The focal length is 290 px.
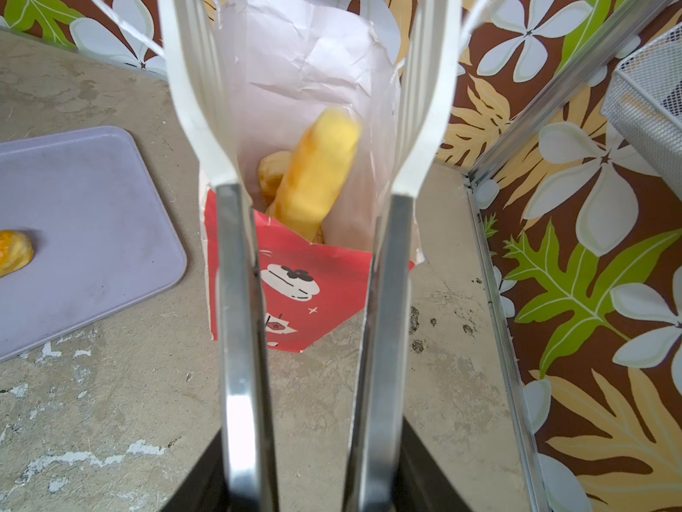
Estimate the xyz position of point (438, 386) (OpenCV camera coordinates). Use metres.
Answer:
(0.130, 0.165, 0.405)

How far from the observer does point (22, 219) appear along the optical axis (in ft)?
1.017

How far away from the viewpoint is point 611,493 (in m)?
0.376

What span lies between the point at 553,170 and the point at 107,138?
28.75 inches

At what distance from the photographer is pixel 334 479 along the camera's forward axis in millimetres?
313

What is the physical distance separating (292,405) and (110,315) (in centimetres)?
23.1

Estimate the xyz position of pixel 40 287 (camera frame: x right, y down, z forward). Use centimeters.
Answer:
(-33.8, 3.3, 28.8)

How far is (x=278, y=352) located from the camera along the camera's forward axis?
0.351 m

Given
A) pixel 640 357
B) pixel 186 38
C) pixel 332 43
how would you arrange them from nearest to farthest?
pixel 186 38 < pixel 332 43 < pixel 640 357

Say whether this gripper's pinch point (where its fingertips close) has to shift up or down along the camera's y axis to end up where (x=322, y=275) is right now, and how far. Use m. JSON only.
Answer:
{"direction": "up", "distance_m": 0.040}

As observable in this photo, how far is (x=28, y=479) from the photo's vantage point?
228mm

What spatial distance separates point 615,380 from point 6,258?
2.378 ft

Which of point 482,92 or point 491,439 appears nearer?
point 491,439

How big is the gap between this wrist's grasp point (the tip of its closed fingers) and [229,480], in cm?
4.3

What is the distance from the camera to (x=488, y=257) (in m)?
0.601

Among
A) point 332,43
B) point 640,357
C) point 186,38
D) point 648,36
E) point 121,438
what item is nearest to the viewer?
point 186,38

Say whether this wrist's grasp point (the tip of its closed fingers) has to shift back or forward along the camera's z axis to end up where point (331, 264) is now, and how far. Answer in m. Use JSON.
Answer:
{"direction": "forward", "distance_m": 0.056}

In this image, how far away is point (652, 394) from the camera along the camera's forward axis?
0.360 meters

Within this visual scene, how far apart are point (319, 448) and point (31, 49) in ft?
2.360

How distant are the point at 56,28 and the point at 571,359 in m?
0.976

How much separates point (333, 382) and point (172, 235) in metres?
0.277

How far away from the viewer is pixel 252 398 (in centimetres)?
5.8

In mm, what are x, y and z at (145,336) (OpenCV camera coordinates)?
(-224, 85, 307)

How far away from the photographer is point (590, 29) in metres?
0.476

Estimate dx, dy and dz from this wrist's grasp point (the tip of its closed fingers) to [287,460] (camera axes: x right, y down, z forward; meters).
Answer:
(-0.050, 0.155, 0.210)

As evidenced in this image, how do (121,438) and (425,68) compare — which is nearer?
(425,68)
